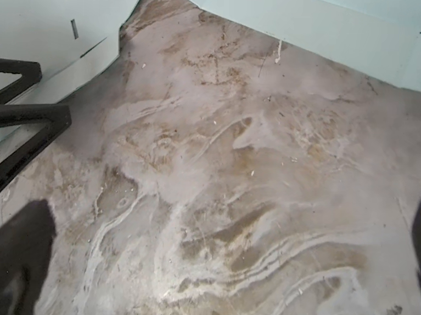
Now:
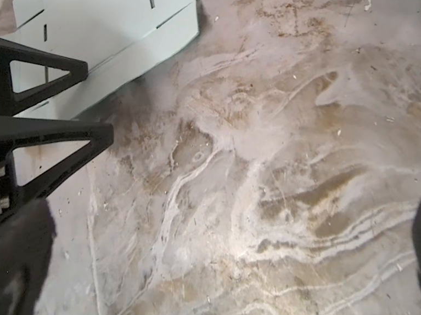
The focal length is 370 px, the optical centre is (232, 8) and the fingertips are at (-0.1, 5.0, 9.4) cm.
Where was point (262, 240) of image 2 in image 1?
[183, 279]
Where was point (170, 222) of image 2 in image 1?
[93, 271]
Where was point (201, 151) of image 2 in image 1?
[126, 197]
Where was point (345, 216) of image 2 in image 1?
[257, 250]
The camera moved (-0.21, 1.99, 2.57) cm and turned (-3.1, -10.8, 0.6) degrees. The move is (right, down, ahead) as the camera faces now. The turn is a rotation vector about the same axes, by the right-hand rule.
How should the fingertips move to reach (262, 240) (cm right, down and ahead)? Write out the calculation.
Match in image 1: (183, 279)
Lens distortion: small
Without the rotation = (183, 279) rotated by (3.1, 10.8, -0.6) degrees = (256, 248)
Parallax in y = 248 − 240 = 8 px, too small to triangulate
Estimated depth ≈ 21.1 cm
Right of the camera ≈ 1.7 cm
Down from the camera ≈ 12.4 cm
From the fingertips = (right, down, depth) − fingertips = (1.7, 12.4, 21.1) − (-0.1, 5.0, 9.4) = (1.8, 7.4, 11.7) cm
Would the fingertips close on that exact spot? no
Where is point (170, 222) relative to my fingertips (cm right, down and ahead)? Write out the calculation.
Match in image 1: (93, 271)
Lens distortion: small
Without the rotation = (93, 271) rotated by (3.1, 10.8, -0.6) degrees = (174, 231)
Parallax in y = 231 − 222 = 9 px, too small to triangulate
Estimated depth ≈ 24.7 cm
Right of the camera ≈ -4.1 cm
Down from the camera ≈ 13.4 cm
From the fingertips = (right, down, depth) − fingertips = (-4.1, 13.4, 24.7) − (-0.1, 5.0, 9.4) = (-4.0, 8.4, 15.3) cm
Would the fingertips close on that exact spot? no
